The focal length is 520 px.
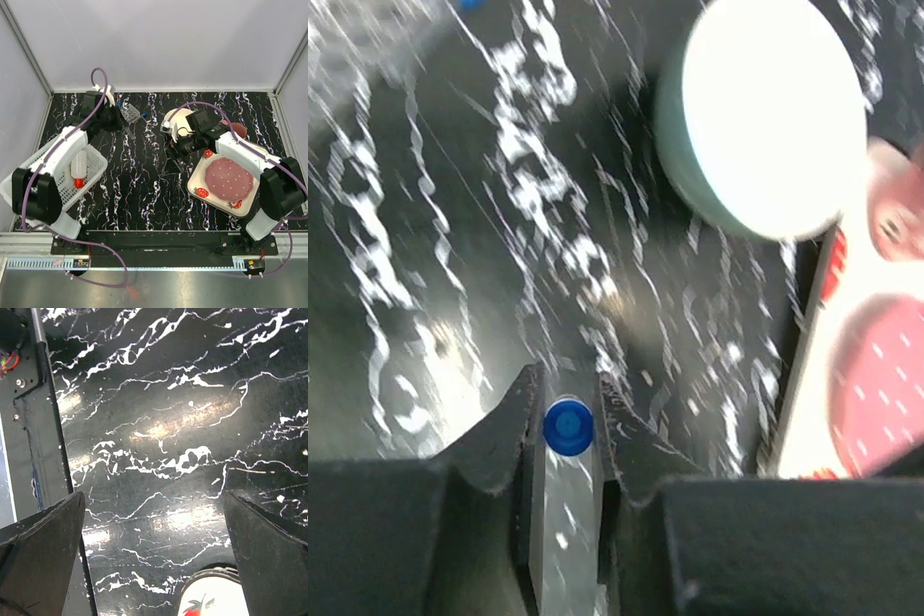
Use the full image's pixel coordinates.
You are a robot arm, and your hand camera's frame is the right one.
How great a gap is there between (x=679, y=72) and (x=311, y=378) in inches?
10.52

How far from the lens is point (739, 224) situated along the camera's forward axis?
0.323m

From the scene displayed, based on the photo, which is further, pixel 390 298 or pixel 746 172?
pixel 746 172

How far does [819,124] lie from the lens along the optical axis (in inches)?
14.19

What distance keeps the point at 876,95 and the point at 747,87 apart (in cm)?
23.7

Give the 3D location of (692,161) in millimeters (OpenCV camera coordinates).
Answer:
(44, -85, 304)

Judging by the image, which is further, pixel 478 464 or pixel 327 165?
pixel 327 165

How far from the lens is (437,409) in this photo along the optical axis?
0.301m

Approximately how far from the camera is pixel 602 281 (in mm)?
355

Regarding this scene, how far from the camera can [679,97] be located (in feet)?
0.982

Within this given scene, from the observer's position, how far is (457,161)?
304 millimetres

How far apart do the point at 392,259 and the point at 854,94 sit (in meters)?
0.325

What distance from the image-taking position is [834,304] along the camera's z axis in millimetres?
466

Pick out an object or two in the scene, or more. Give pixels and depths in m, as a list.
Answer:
- thin blue-capped tube (569,426): 0.123 m

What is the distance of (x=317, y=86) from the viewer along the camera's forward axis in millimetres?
265

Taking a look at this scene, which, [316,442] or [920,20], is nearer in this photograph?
[316,442]

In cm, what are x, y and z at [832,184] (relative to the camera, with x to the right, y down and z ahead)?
(14.5, -8.4, 35.7)

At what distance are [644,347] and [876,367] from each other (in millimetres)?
242
